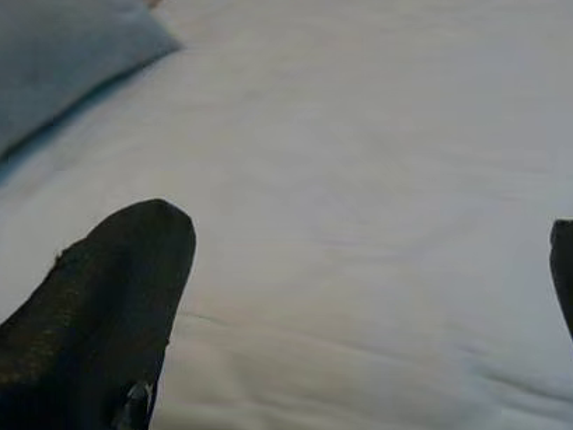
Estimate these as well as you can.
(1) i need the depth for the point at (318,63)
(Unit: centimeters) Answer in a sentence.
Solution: Relative to the camera, the point at (318,63) sits at a depth of 58.1 cm.
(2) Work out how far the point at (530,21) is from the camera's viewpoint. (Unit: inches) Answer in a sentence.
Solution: The estimated depth of the point at (530,21) from the camera is 22.1 in.
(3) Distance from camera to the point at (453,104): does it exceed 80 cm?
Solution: No
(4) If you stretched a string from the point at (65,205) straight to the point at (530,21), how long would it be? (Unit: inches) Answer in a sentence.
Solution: In the real scene, the point at (65,205) and the point at (530,21) are separated by 18.8 in, point to point.
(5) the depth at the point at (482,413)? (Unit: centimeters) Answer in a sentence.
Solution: The point at (482,413) sits 29.8 cm from the camera.
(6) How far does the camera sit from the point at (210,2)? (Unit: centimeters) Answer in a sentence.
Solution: In camera coordinates, the point at (210,2) has a depth of 83.2 cm.
